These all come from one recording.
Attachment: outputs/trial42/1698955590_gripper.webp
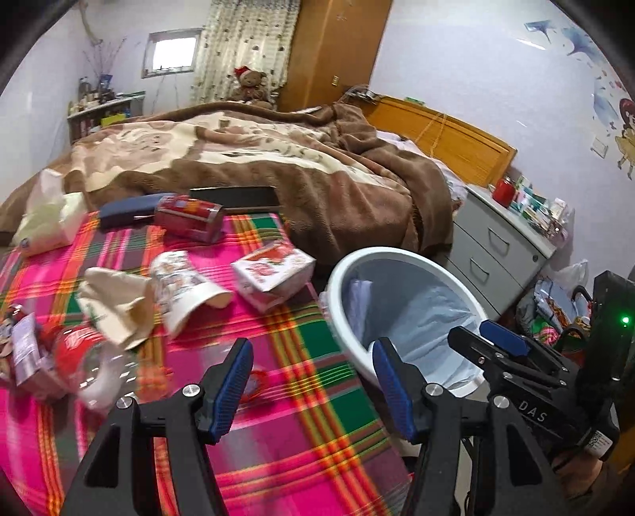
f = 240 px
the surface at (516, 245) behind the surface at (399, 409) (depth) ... 53 centimeters
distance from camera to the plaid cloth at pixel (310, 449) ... 16 centimeters
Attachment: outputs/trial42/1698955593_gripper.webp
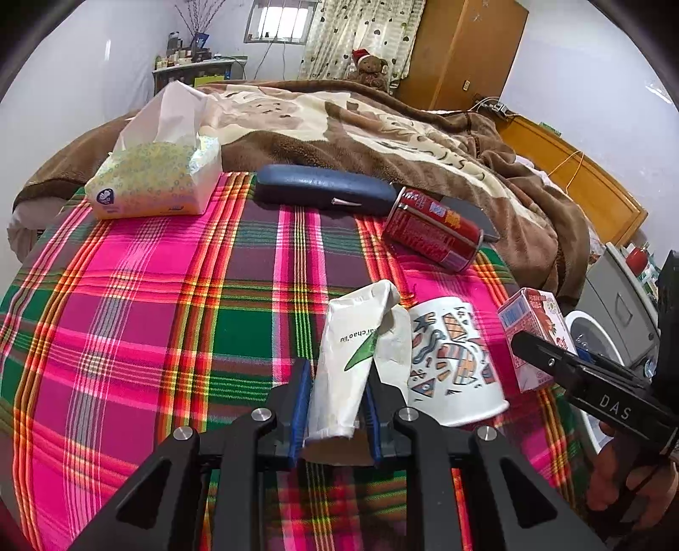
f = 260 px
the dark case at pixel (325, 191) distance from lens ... 24 centimeters
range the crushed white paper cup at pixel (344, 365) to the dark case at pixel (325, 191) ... 19 centimeters
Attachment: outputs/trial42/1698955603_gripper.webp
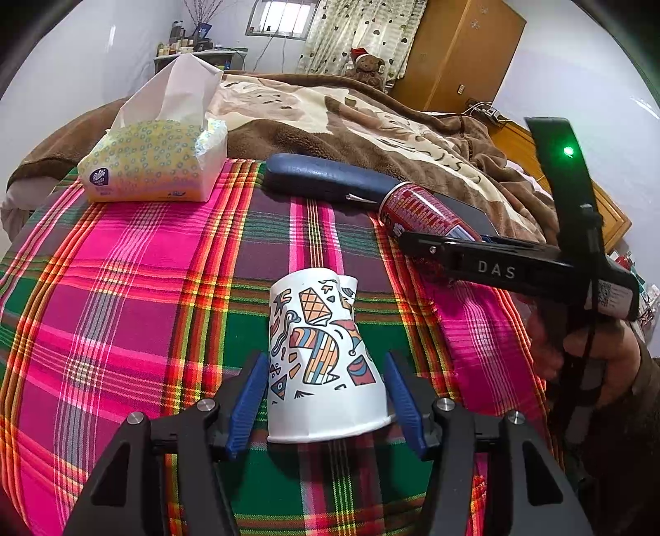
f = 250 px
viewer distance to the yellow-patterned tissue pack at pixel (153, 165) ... 15 centimeters
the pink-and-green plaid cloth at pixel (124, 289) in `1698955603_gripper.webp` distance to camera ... 12 centimeters
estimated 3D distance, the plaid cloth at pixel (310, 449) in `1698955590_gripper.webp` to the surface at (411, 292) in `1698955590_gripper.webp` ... 30 centimeters
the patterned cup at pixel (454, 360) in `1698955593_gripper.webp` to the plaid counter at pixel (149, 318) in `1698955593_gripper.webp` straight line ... 19 centimeters
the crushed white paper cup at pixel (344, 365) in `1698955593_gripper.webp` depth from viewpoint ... 10 centimeters
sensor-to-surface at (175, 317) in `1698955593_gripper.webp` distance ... 15 centimeters
